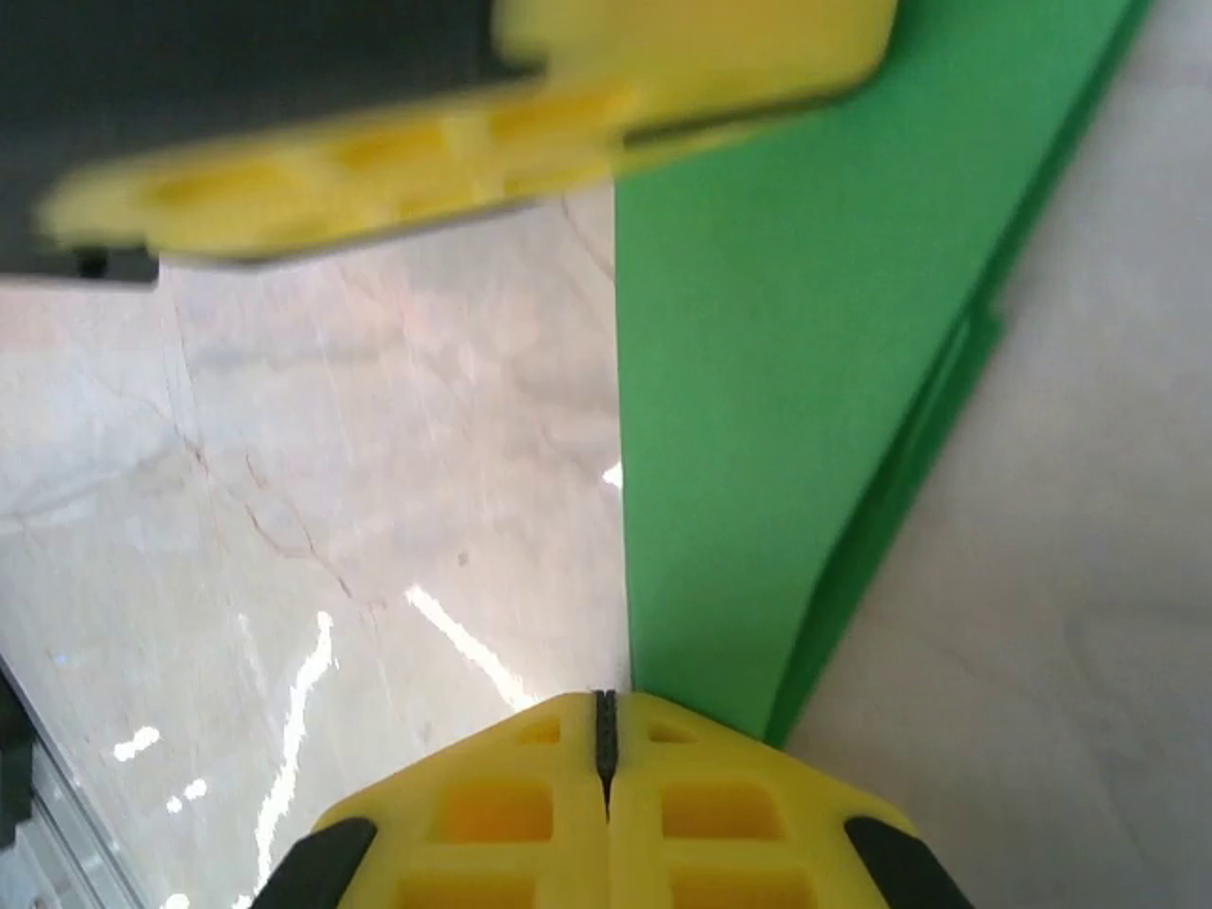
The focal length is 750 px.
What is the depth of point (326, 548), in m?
0.131
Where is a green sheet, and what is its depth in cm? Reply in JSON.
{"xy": [815, 269], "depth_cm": 7.0}
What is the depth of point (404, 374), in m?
0.111
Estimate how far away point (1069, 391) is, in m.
0.062
